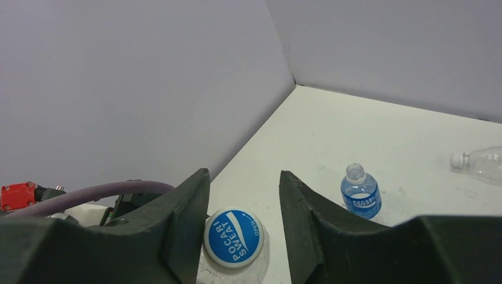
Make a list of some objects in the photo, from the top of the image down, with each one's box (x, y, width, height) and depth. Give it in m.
1. clear plastic bottle: [450, 147, 52, 38], 0.509 m
2. clear plastic bottle: [340, 163, 42, 58], 0.429 m

